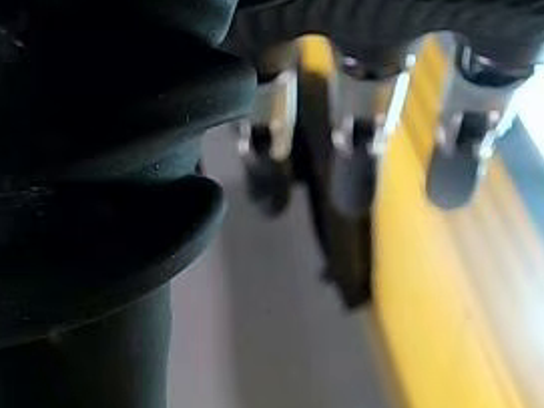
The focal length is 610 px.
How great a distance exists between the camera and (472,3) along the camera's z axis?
0.107 meters

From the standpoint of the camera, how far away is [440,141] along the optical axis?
0.178 m

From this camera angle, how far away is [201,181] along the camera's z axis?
0.224 feet

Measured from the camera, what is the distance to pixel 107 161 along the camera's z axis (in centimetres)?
5.4

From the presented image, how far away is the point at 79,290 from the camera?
0.054 metres

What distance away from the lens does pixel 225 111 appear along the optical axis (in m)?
0.063

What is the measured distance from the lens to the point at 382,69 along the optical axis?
14.3 centimetres

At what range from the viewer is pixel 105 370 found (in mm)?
64

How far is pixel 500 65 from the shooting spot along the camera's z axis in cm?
13.5
